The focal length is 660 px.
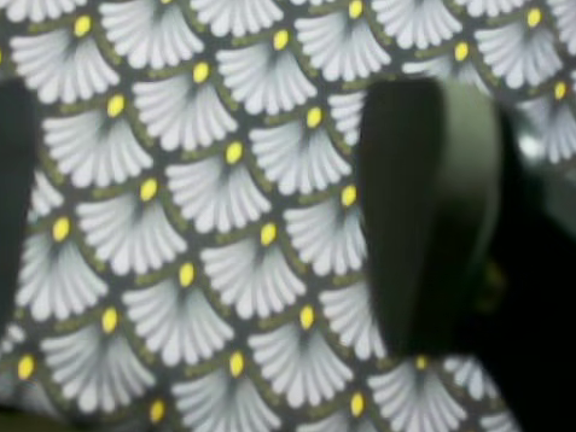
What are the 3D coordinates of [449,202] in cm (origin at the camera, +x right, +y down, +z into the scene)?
(1.9, -0.2, 8.3)

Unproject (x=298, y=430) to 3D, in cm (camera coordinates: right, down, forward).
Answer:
(0.2, 6.3, 20.1)

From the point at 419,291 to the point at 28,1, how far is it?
15.3 cm

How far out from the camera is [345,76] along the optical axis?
21.3cm

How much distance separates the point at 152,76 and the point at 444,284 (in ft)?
0.438

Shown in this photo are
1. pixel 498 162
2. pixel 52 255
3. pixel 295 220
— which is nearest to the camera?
pixel 498 162

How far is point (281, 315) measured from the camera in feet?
0.665

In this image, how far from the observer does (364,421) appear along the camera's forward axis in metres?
0.208

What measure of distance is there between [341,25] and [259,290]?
3.52 inches

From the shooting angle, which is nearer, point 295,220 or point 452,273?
point 452,273

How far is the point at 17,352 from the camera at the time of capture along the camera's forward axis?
17.9cm

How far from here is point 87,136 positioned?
0.188m

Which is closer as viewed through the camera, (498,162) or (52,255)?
(498,162)

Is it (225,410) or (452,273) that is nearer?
(452,273)

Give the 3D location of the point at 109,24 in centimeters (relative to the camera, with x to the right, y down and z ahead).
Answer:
(-5.5, -5.9, 19.2)

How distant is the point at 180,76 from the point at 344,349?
0.098m

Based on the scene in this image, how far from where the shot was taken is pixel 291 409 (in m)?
0.201

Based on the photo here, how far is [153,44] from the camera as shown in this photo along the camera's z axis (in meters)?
0.196

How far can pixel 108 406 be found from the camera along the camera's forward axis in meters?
0.185

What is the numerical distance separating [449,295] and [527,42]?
0.168 m

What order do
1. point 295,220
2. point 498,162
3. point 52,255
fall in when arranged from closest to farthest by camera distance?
point 498,162, point 52,255, point 295,220

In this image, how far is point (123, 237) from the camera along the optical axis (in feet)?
0.623

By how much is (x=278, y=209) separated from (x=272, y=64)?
0.151ft
